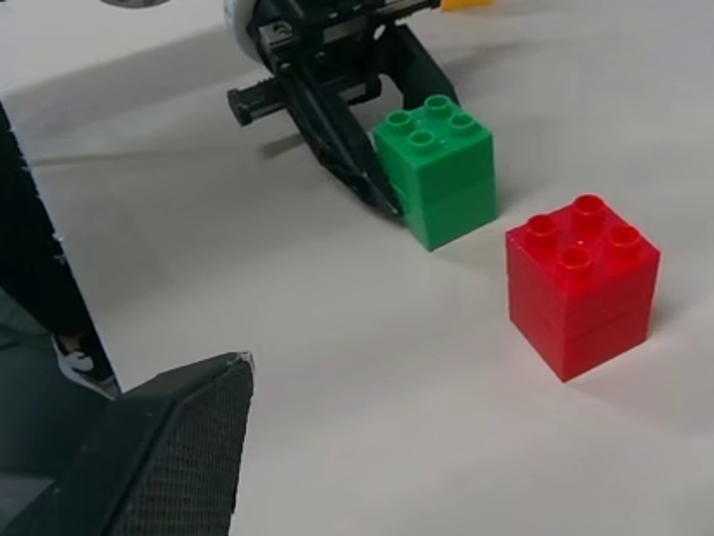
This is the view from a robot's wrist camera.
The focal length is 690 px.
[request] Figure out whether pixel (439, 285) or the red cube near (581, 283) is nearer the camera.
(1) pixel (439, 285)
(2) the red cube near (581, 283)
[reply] (2) the red cube near (581, 283)
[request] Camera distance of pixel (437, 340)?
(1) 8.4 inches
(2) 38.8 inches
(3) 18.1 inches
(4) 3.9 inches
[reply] (1) 8.4 inches
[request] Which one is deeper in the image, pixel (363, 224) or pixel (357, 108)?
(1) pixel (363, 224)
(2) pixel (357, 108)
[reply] (2) pixel (357, 108)
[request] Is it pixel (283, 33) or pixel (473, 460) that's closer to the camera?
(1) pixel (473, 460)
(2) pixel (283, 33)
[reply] (1) pixel (473, 460)
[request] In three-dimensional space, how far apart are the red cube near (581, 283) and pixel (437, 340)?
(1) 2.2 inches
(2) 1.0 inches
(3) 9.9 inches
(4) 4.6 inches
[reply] (1) 2.2 inches
